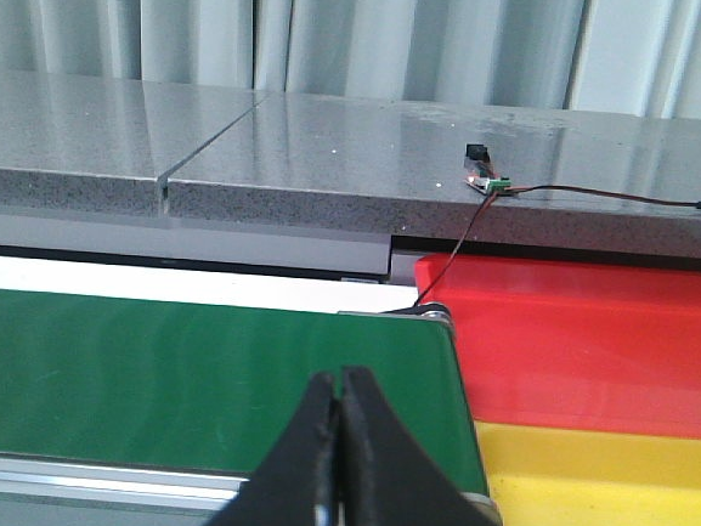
The distance from the camera to point 23,41 is 1204 mm.
From the viewpoint of this photo, point 661,369 is 495 mm away.
Relative to the camera, point 356,86 sits at a depth of 1176 mm.
The vector from point 444,209 to point 661,369 has a length of 222 mm.
Of point 600,522 and point 444,209, the camera is closer to point 600,522.
As the crow flies, point 626,290 to point 356,86 is 742 mm.
From where the picture was taken, point 626,290 is about 586 mm away.
From the lens, point 623,335 is about 539 mm away.
